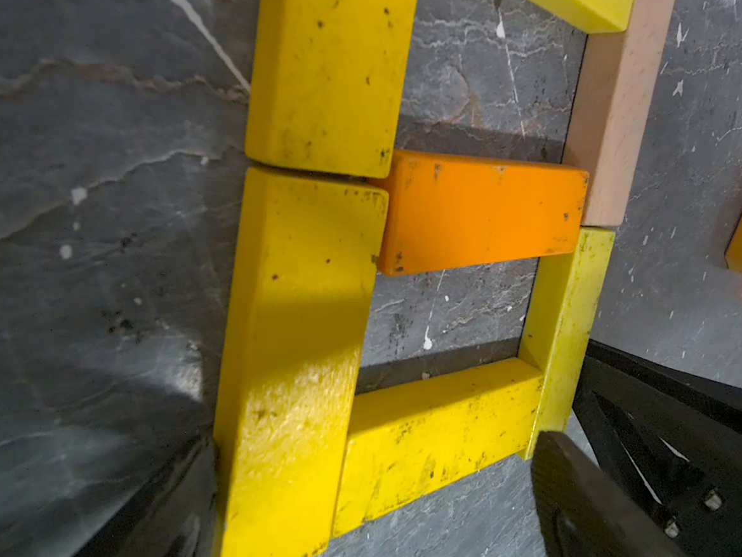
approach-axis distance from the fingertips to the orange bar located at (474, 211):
43 millimeters
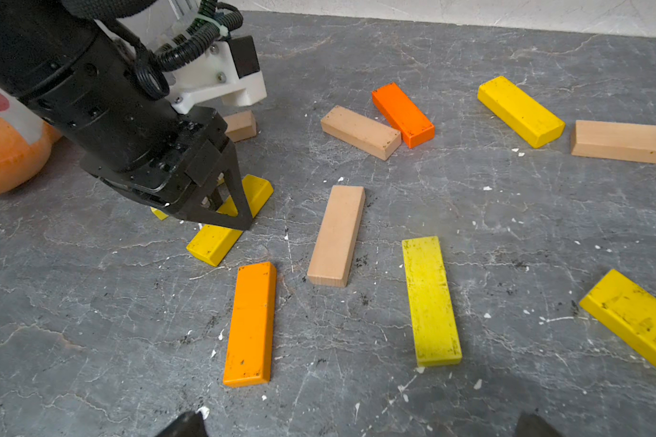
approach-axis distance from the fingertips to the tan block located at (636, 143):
218 millimeters
